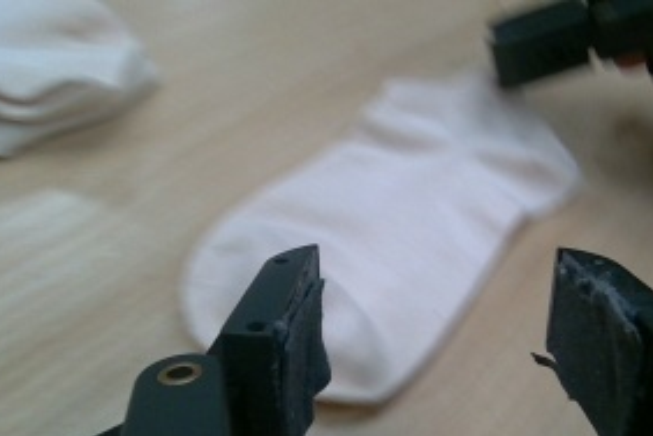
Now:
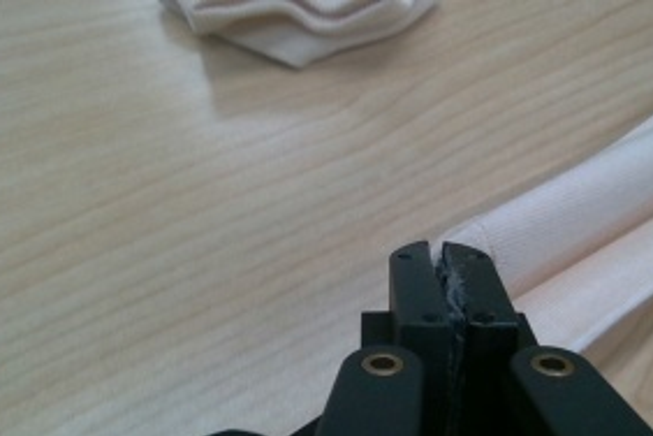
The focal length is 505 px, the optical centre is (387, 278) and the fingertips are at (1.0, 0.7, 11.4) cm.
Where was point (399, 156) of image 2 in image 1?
[126, 233]
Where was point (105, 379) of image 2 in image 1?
out of view
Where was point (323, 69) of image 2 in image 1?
[33, 156]
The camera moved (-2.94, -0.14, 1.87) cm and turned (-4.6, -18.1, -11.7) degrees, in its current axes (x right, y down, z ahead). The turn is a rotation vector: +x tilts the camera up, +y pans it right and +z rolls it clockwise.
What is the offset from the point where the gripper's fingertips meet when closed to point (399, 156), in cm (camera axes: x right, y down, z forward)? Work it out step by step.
Same point in image 1: (126, 233)
Lens distortion: small
Without the rotation = (126, 233) rotated by (4.6, 18.1, 11.7) degrees = (319, 166)
Shift in x = 319 - 399 = -80 px
Pixels from centre = 319 - 387 = -68 px
Depth = (focal length * move right - pixels from centre * move ahead) / shift = (505 * (-2.94) - (-68) * 1.87) / (-80) = (-1484.7 - (-127.16)) / (-80) = -1357.54 / (-80) = 17.0 cm
Right of the camera = (x - centre x) * depth / focal length = (399 - 387) * 17.0 / 505 = 0.4 cm
Down from the camera = (y - centre y) * depth / focal length = (156 - 278) * 17.0 / 505 = -4.1 cm
Offset = (right, down, depth) - fingertips = (0.4, -4.1, 17.0) - (1.0, 0.7, 11.4) = (-0.6, -4.8, 5.6) cm
Between the fingers? no
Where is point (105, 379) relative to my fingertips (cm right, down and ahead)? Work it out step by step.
Same point in image 1: out of view, so can't triangulate
Depth ≈ 12.3 cm
Right of the camera = (x - centre x) * depth / focal length = (105 - 387) * 12.3 / 505 = -6.9 cm
Down from the camera = (y - centre y) * depth / focal length = (379 - 278) * 12.3 / 505 = 2.5 cm
Offset = (right, down, depth) - fingertips = (-6.9, 2.5, 12.3) - (1.0, 0.7, 11.4) = (-7.9, 1.8, 0.9) cm
Between the fingers? no
